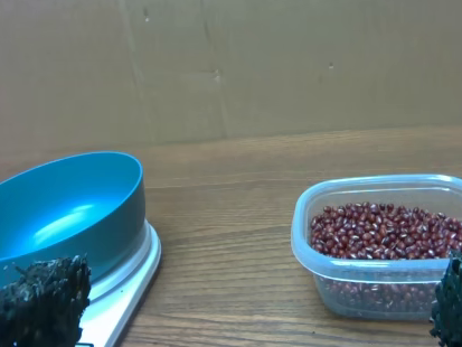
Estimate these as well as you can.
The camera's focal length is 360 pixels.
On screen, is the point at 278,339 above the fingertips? No.
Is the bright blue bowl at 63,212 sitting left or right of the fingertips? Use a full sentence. The bright blue bowl at 63,212 is positioned to the gripper's left.
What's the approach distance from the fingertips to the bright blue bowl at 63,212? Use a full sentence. Moving straight along its axis, the tool tip reaches the level of the bright blue bowl at 63,212 after 25.7 cm.
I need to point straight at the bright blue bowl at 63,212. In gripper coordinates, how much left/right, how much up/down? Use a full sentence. The alignment correction needed for the bright blue bowl at 63,212 in the gripper's own frame is 22.7 cm to the left and 16.3 cm down.
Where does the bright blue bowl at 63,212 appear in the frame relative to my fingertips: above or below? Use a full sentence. The bright blue bowl at 63,212 appears above the fingertips in the frame.
